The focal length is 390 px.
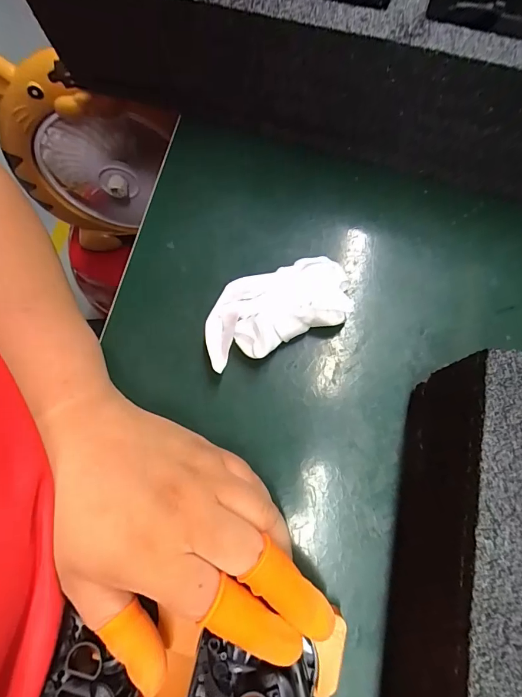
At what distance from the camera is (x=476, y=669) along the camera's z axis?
12.8cm

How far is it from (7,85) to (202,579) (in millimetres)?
461

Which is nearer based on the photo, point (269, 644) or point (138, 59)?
point (269, 644)

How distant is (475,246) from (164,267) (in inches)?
8.11

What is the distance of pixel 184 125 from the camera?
286 mm

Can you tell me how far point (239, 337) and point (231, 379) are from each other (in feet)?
0.096

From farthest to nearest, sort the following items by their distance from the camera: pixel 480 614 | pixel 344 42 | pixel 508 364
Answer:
pixel 344 42, pixel 508 364, pixel 480 614

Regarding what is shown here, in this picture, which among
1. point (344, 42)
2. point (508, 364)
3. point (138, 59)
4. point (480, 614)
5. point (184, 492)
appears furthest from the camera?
point (138, 59)

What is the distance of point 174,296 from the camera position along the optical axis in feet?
0.855

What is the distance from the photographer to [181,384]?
0.792 feet

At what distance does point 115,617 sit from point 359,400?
0.162 meters

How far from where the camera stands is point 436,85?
209mm

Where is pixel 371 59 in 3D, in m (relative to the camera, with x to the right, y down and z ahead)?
(0.058, -0.152, 0.207)

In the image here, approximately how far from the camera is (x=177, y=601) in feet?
0.521

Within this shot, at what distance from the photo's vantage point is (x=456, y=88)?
0.207m

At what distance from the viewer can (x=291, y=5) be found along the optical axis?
0.659ft

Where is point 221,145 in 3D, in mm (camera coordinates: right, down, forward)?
(-29, -148, 286)

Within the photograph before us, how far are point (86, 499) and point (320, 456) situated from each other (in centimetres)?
12.3

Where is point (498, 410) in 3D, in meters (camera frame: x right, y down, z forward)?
(0.090, 0.024, 0.149)

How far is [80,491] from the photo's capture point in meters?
0.171

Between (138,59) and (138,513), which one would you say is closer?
(138,513)

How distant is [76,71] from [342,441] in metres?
0.304

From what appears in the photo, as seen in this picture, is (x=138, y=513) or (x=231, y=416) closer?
(x=138, y=513)
